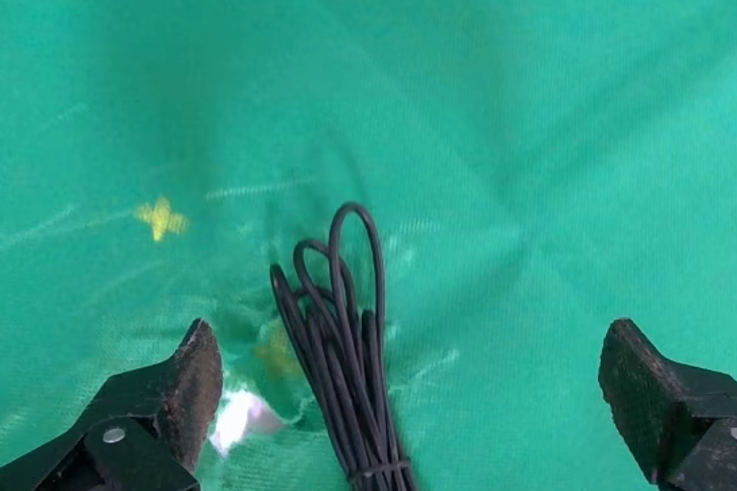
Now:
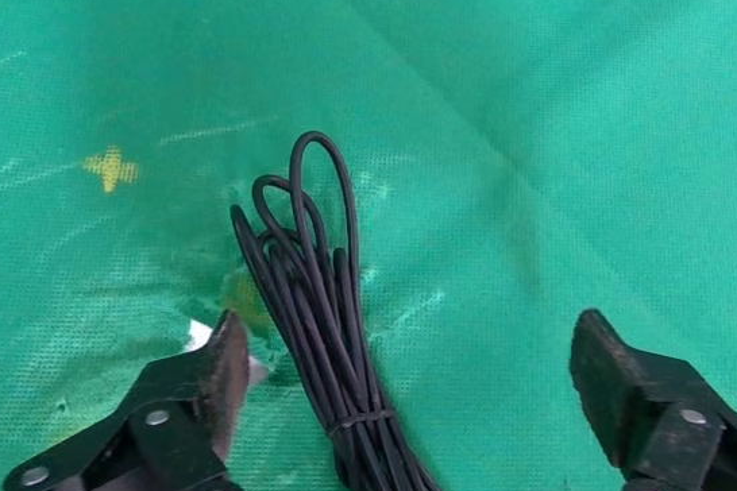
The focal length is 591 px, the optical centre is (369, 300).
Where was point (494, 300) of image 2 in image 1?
[504, 361]
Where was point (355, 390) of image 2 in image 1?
[376, 442]
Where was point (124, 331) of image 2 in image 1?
hidden
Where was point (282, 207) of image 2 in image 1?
[318, 266]
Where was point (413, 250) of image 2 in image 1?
[433, 311]
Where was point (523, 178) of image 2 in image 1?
[536, 248]
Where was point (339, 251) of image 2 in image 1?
[367, 311]
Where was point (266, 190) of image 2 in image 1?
[305, 253]
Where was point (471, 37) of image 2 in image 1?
[496, 112]
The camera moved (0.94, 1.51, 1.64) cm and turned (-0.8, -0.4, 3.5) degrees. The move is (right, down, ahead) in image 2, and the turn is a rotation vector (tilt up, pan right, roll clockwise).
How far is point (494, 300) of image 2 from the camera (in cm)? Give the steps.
Match in image 1: (504, 361)
Lens distortion: small
Without the rotation = (504, 361) rotated by (0.8, 0.4, -3.5) degrees = (511, 344)
Parallax in y = 344 - 300 = 44 px
Pixels from centre = 344 - 300 = 44 px
Depth = (focal length * move down - pixels from centre * move ahead) / parallax = (591 * 1.51 - 44 * 1.64) / 44 = (892.41 - 72.16) / 44 = 820.25 / 44 = 18.6 cm
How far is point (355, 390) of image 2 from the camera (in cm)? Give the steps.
Match in image 1: (376, 442)
Lens distortion: small
Without the rotation = (376, 442) rotated by (0.8, 0.4, -3.5) degrees = (388, 433)
Parallax in y = 433 - 390 = 43 px
Pixels from centre = 433 - 300 = 133 px
Depth = (focal length * move down - pixels from centre * move ahead) / parallax = (591 * 1.51 - 133 * 1.64) / 43 = (892.41 - 218.12) / 43 = 674.29 / 43 = 15.7 cm
